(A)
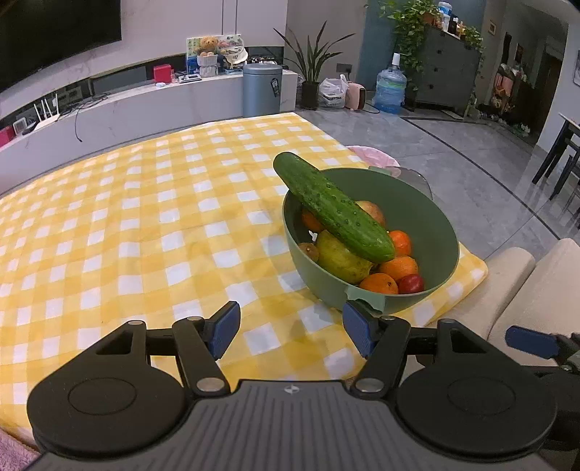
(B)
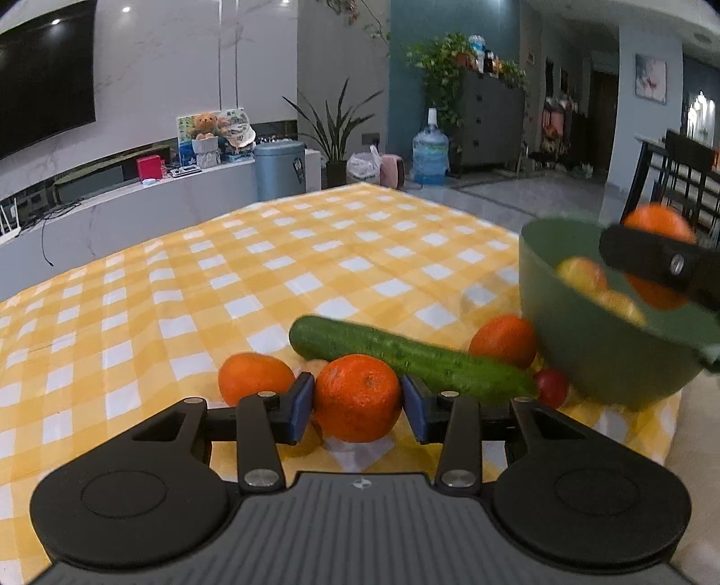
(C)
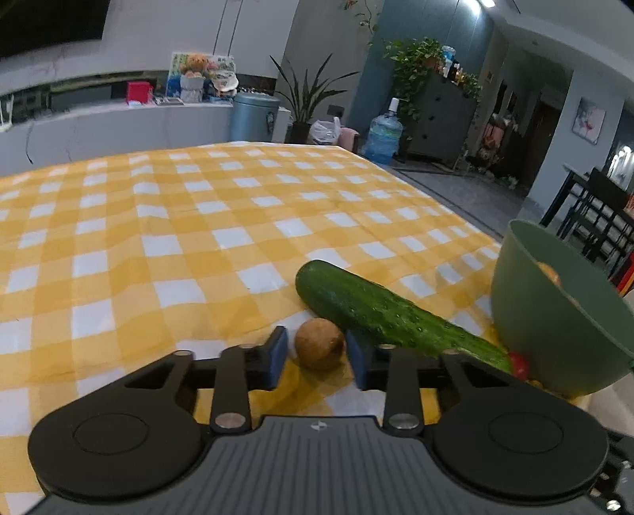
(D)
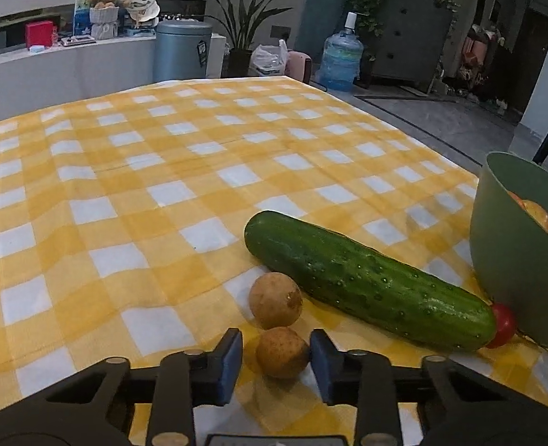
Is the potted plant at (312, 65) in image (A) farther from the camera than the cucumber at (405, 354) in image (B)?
Yep.
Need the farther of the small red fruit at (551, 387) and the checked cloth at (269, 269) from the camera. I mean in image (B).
The checked cloth.
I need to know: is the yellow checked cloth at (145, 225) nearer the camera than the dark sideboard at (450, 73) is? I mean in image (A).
Yep.
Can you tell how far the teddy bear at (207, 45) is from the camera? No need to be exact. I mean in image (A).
1.4 meters.
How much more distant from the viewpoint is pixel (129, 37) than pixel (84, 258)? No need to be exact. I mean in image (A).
0.8 meters.
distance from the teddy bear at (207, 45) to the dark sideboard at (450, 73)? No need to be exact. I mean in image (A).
2.4 meters.
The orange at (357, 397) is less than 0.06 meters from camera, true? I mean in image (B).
Nope.
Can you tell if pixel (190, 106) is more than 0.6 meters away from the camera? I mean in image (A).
Yep.
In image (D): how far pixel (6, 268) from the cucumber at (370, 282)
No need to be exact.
0.2 meters.
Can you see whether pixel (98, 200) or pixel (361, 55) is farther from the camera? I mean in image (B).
Pixel (361, 55).
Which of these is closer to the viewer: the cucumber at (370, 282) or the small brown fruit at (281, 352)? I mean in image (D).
The small brown fruit.
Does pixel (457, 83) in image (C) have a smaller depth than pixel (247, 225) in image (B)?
Nope.
